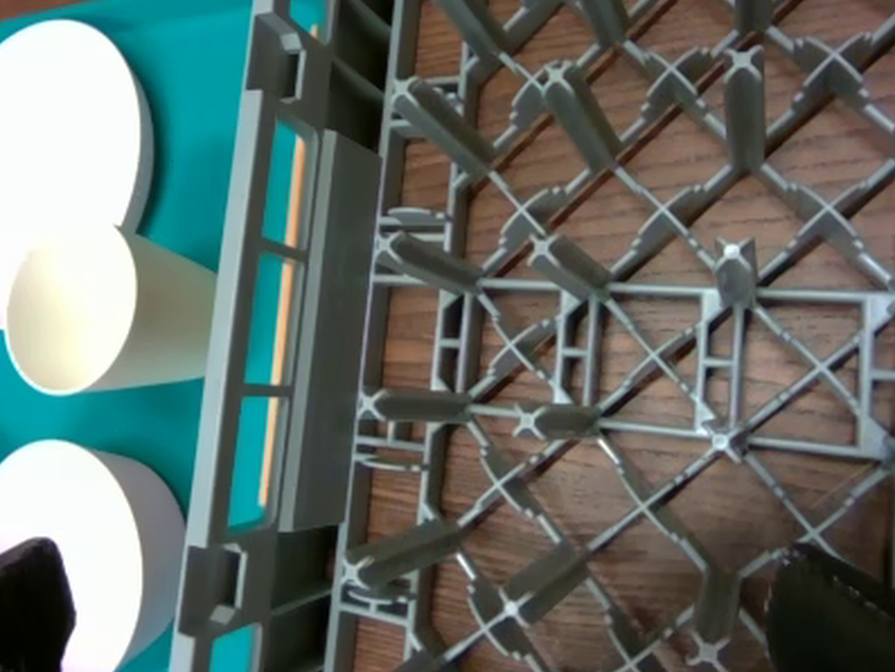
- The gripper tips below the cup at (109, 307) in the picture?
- Yes.
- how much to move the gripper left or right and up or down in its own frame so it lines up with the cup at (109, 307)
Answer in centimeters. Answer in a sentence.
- To line the gripper up with the cup at (109, 307) in its own frame, it should move 12.6 cm to the left and 5.1 cm down.
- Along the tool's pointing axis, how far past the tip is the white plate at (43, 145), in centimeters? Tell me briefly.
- About 37.9 cm.
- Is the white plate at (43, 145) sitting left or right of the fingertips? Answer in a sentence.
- That's left.
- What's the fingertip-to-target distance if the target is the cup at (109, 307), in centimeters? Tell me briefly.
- Looks like 24.1 cm.
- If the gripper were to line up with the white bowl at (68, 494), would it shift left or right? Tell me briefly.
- Left, judging by the image.
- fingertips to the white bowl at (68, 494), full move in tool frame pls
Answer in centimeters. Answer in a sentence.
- Go 16.8 cm to the left, 15.4 cm down and 20.9 cm forward.
